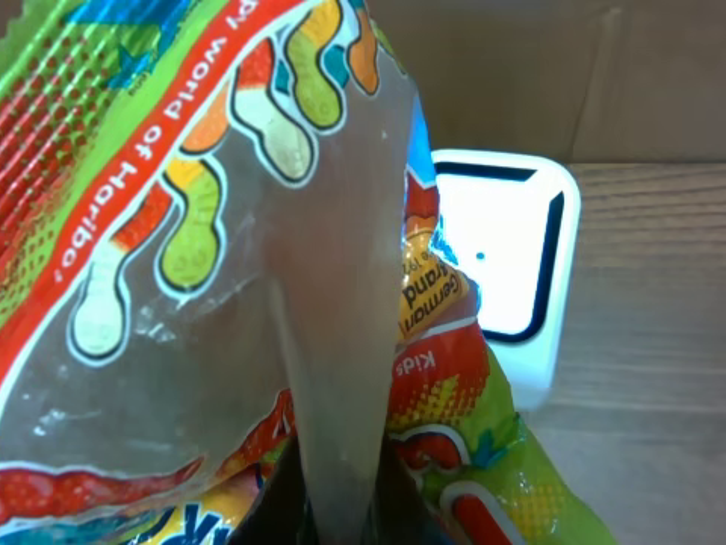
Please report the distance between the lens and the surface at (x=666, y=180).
31cm
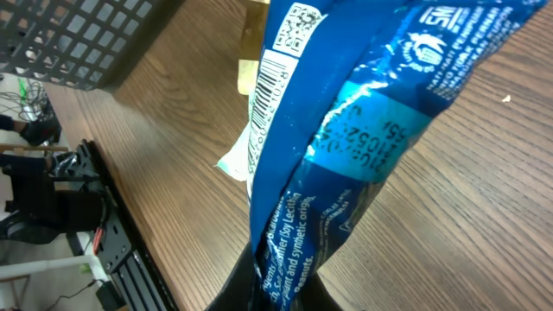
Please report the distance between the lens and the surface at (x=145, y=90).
50cm
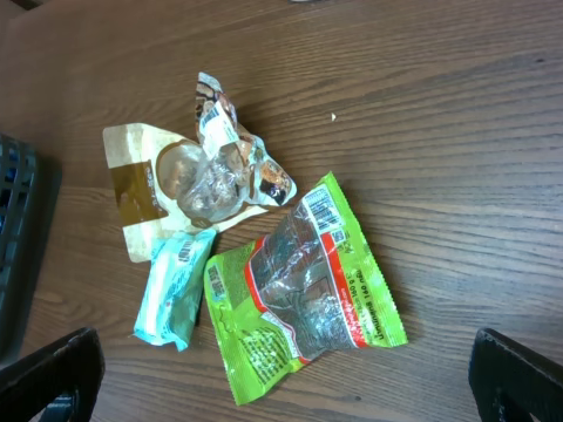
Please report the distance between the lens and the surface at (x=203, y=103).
38cm
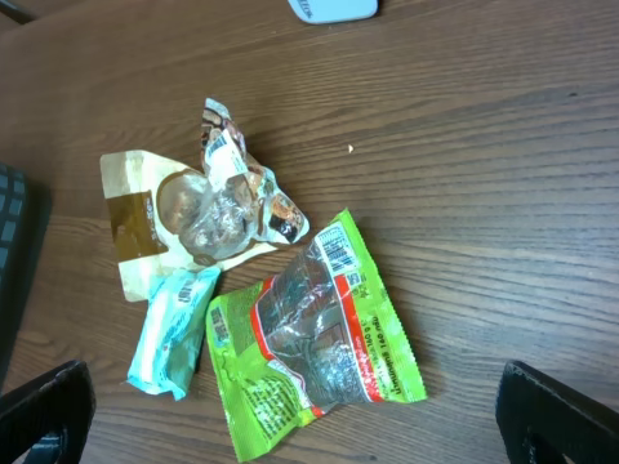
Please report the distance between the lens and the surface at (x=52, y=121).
66cm
